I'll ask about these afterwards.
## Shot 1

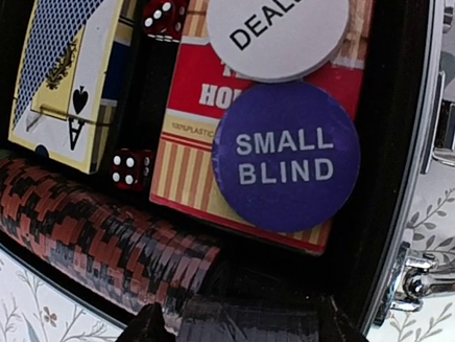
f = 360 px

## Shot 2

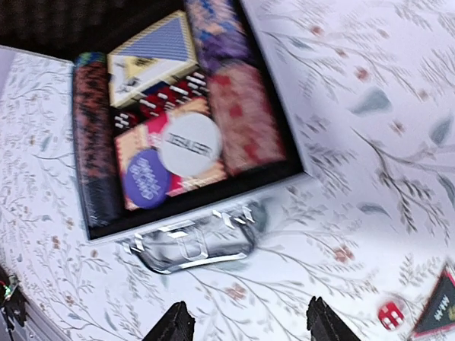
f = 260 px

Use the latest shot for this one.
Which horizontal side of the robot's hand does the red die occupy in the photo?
Right

